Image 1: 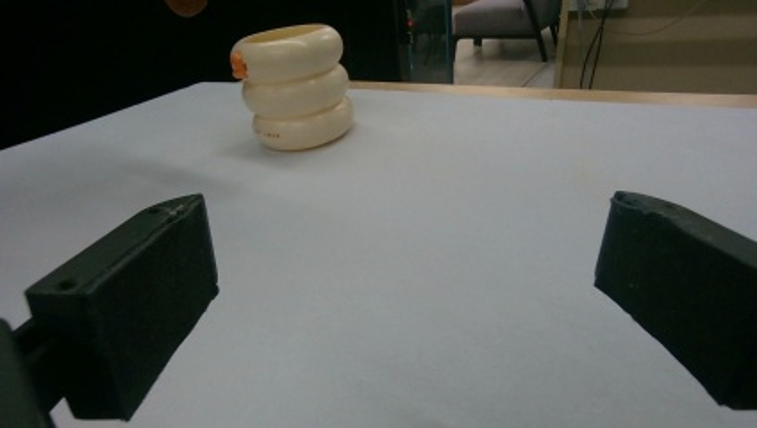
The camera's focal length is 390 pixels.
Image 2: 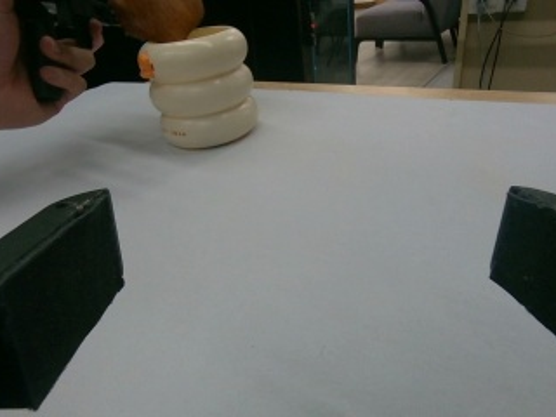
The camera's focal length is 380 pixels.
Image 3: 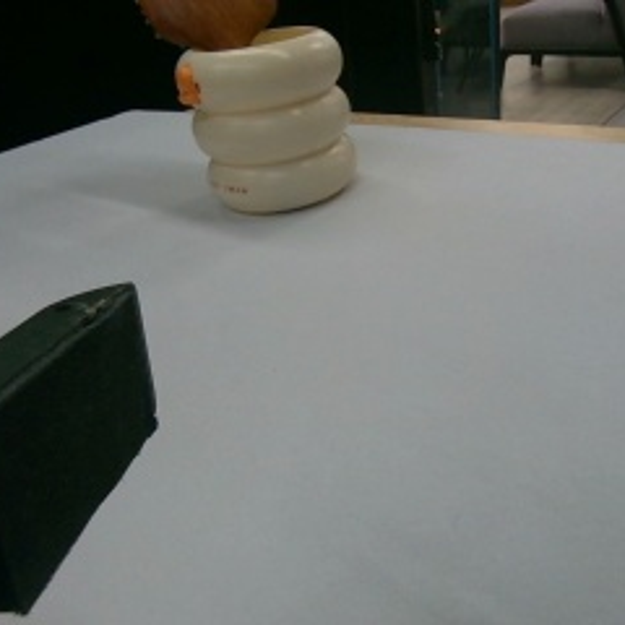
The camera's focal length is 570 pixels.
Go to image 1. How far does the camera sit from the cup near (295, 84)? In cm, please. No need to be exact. 34 cm
